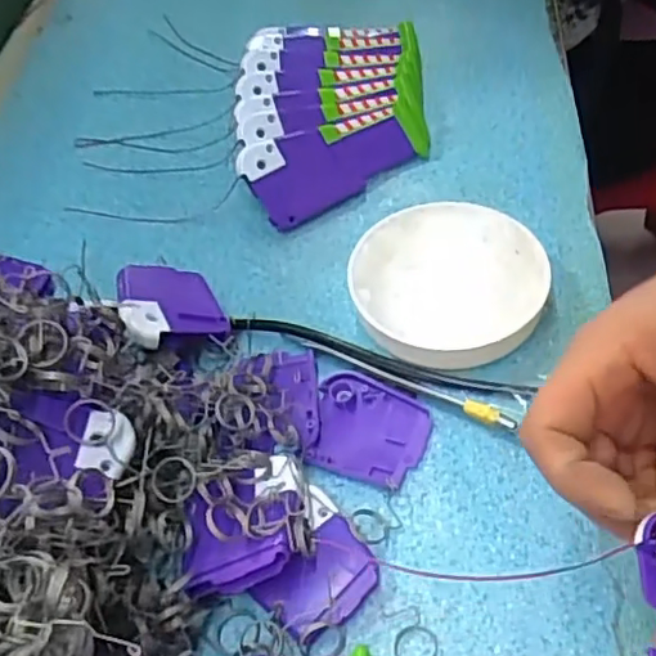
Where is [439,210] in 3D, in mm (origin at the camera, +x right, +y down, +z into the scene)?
(67, -69, 422)

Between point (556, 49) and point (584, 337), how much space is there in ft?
1.281

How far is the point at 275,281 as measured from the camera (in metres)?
0.436

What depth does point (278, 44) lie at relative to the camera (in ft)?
1.732

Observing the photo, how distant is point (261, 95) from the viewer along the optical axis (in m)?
0.493

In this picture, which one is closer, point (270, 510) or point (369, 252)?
point (270, 510)

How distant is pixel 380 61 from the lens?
20.39 inches

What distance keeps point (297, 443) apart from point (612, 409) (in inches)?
6.63

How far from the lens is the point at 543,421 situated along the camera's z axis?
228 mm

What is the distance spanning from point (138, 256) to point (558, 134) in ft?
0.930

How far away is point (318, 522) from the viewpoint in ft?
1.080

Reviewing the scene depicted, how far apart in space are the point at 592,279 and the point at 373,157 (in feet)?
0.535

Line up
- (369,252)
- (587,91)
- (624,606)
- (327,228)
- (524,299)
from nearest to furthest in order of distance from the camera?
(624,606)
(524,299)
(369,252)
(327,228)
(587,91)

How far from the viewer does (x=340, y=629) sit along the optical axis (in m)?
0.306

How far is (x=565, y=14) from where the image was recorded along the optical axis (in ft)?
2.350

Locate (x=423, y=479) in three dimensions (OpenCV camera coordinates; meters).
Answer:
(0.047, 0.073, 0.342)

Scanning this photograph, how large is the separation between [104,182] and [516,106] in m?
0.284

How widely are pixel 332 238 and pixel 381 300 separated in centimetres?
7.6

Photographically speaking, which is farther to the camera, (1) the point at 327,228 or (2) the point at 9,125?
(2) the point at 9,125

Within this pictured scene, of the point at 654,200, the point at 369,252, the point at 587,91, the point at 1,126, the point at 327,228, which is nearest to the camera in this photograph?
the point at 369,252

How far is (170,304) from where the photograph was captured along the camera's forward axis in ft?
1.304

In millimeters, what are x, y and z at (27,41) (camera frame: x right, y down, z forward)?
(-235, -230, 648)

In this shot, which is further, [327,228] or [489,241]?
[327,228]
